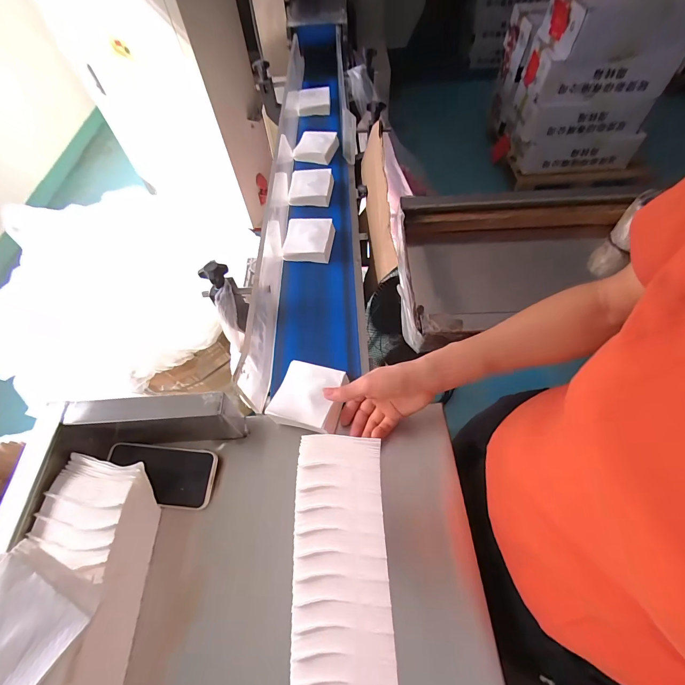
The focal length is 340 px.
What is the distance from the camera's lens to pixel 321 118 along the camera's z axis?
3.511 ft

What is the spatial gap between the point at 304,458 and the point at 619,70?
8.966 feet

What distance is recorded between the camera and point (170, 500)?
456 mm

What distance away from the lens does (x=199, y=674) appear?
0.39 meters

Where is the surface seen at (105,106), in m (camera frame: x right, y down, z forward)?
(-1.185, -1.180, 1.696)

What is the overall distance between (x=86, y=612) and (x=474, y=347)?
46.1cm

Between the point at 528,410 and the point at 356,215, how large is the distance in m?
0.56

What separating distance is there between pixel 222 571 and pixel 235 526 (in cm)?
5.3

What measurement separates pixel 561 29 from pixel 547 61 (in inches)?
9.13

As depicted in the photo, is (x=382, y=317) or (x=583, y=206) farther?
(x=382, y=317)

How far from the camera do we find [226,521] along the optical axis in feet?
1.51

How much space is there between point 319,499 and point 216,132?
64.73 inches

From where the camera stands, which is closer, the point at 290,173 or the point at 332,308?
the point at 332,308

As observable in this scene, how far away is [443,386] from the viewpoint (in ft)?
1.36

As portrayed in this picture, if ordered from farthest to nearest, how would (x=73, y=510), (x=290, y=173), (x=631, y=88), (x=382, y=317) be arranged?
(x=631, y=88)
(x=382, y=317)
(x=290, y=173)
(x=73, y=510)

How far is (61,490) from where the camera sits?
1.279ft

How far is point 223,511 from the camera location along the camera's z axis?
463mm

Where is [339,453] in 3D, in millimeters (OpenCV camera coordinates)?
(-3, 129, 395)

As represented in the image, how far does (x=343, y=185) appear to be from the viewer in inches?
32.68

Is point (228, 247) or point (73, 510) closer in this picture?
point (73, 510)

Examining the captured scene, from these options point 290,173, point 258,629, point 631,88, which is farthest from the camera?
point 631,88

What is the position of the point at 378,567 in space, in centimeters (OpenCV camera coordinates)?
(3.5, 22.2, 33.4)

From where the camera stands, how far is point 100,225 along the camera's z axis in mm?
1069
